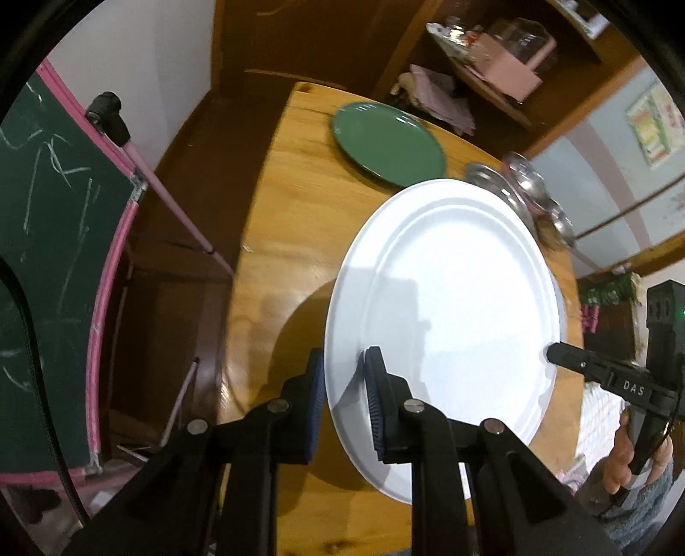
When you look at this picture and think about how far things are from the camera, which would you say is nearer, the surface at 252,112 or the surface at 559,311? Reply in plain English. The surface at 559,311 is the nearer one.
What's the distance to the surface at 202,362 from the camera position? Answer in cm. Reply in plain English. 76.7 cm or so.
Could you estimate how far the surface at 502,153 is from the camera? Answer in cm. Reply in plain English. 70.7 cm, roughly.
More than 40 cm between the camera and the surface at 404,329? Nope.
